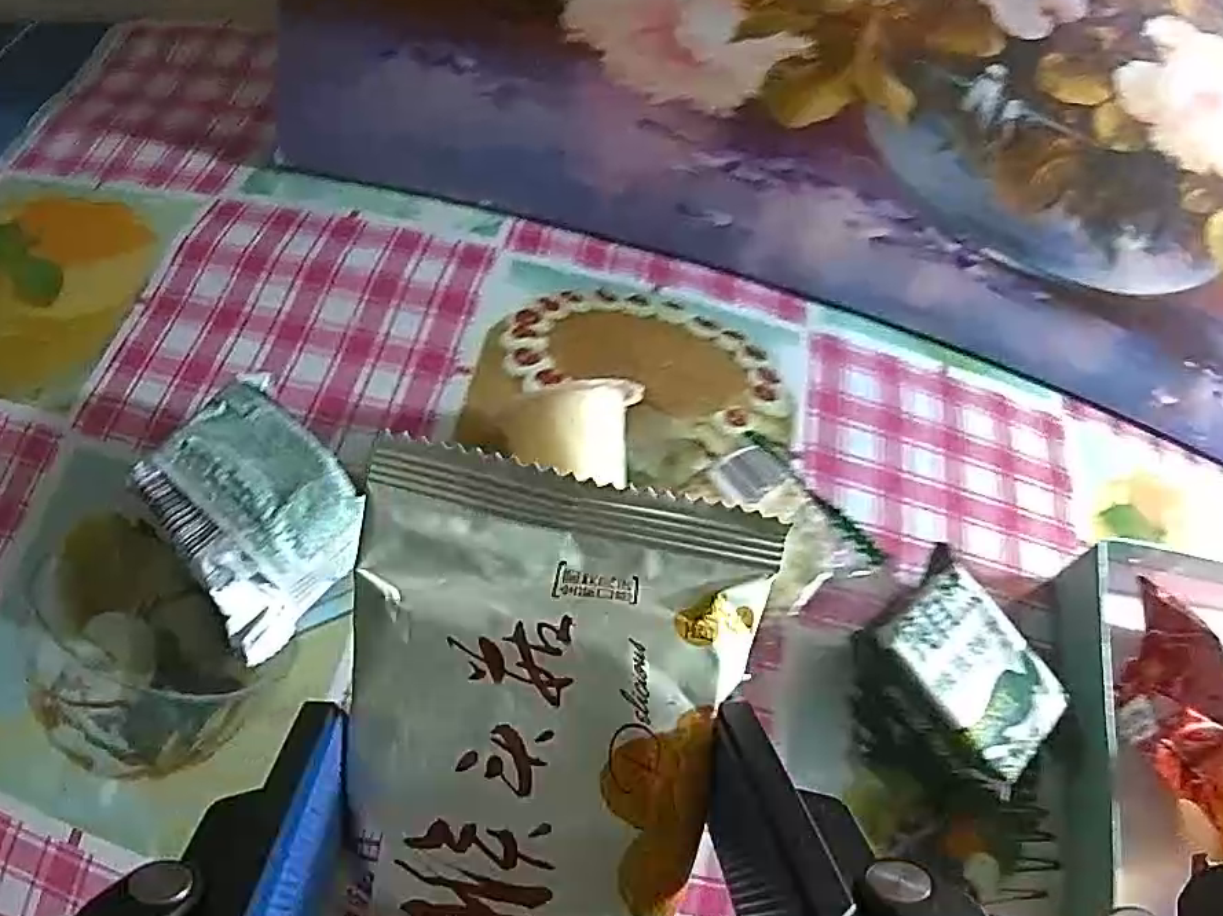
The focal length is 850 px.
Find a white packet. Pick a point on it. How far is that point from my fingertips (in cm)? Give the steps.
Where the fingertips would meet: pixel (518, 725), depth ~ 13.1 cm
White packet: pixel (549, 631), depth ~ 11.4 cm
Ahead = object depth - fingertip depth = 11.4 - 13.1 = -1.7 cm
Right of the fingertips ~ 0.4 cm
Down from the fingertips ~ -1.8 cm
Straight-line distance = sqrt(ahead**2 + right**2 + down**2) = sqrt((-1.7)**2 + 0.4**2 + (-1.8)**2) = 2.5 cm
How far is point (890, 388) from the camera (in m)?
0.299
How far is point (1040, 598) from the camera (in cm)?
26.1
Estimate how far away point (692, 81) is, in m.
0.269
